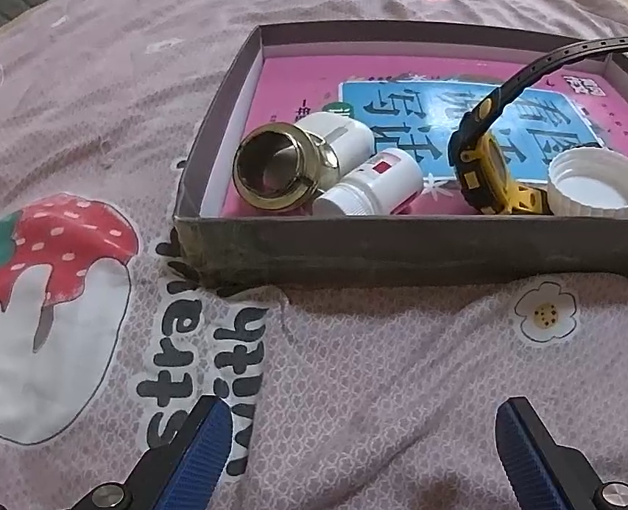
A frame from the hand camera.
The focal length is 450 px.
Measured from the camera, the spot at [171, 48] sits behind the spot at [340, 126] by 14.0 centimetres.
Taking depth into account, the spot at [302, 253] and the spot at [514, 431] are 10.7 centimetres apart.
The z-distance from the camera to the spot at [107, 471] is 13.8 centimetres.
